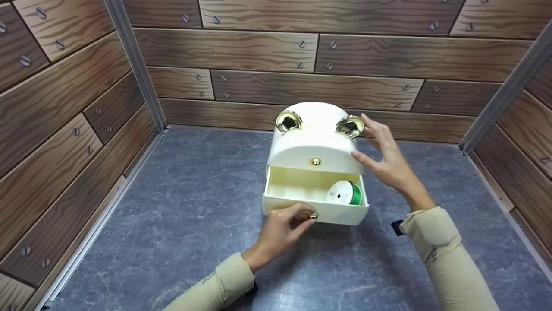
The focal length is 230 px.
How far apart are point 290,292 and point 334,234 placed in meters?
0.19

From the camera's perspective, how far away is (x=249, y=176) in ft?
2.47

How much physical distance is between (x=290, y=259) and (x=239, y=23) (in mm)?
663

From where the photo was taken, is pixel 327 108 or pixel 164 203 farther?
pixel 164 203

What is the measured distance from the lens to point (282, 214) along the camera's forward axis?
1.526ft

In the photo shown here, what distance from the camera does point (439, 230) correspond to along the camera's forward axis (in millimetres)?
396

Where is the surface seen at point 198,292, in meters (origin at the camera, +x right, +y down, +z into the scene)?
(-0.124, 0.255, 0.421)

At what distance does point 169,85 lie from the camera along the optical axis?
0.87m

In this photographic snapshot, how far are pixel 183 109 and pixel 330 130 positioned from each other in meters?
0.64

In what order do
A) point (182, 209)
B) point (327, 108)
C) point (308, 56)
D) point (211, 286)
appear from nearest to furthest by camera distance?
point (211, 286) → point (327, 108) → point (182, 209) → point (308, 56)

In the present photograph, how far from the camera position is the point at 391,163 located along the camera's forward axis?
44.9 centimetres

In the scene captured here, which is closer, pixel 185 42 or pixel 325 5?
pixel 325 5

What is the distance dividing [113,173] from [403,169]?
31.97 inches

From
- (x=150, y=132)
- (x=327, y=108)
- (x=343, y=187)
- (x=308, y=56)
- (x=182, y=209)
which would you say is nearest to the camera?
(x=343, y=187)

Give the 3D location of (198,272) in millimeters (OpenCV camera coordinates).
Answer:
(-161, 287, 551)

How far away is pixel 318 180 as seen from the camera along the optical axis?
0.62 m

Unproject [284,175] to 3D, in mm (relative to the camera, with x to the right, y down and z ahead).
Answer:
(47, 68, 635)

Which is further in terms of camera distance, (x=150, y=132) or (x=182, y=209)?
(x=150, y=132)

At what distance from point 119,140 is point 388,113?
927 mm

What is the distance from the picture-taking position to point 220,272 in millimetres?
433

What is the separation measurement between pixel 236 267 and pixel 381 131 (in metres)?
0.38

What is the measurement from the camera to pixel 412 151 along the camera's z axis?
835 mm

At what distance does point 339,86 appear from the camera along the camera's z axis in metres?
0.79
